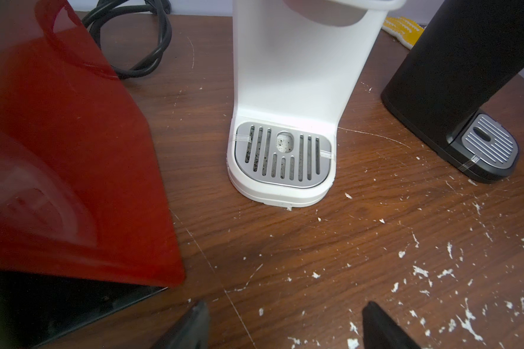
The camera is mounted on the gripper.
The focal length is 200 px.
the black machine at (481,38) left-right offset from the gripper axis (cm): right by 21.1
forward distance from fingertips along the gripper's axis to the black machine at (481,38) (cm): 19.2
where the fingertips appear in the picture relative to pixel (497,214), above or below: below
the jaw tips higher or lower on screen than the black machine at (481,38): lower
